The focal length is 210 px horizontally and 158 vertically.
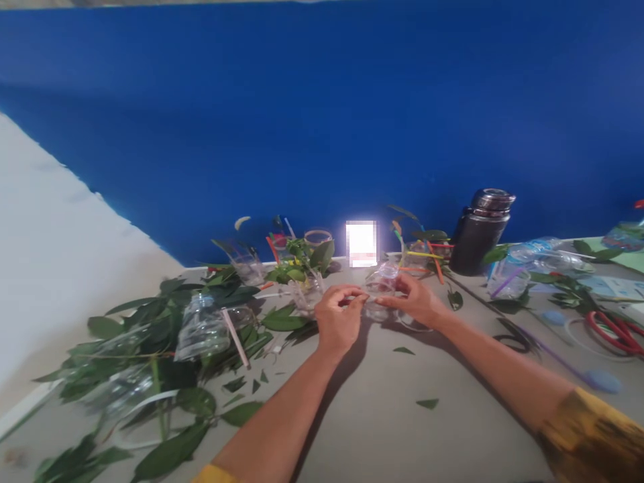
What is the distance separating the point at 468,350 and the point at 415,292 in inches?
4.82

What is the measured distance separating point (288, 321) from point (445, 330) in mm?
293

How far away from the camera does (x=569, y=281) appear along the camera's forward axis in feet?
1.246

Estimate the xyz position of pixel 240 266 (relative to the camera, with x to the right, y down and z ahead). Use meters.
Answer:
(-0.201, 0.084, 0.597)

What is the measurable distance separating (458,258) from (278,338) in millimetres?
451

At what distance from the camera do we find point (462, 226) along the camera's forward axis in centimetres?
40.1

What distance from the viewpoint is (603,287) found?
36.1cm

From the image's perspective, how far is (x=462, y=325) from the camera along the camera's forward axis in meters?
0.277

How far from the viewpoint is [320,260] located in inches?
15.92

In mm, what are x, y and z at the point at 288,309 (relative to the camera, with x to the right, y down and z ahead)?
(-67, 190, 472)

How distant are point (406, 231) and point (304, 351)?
368 millimetres

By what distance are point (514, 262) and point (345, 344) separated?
0.517m

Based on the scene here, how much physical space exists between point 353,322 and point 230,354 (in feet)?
0.771

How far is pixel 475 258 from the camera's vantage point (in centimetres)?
43.8

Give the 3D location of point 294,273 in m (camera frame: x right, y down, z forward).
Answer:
(-0.042, 0.069, 0.359)

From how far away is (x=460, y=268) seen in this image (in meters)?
0.478

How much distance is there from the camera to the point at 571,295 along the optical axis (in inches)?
13.83

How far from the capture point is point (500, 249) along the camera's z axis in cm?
36.7
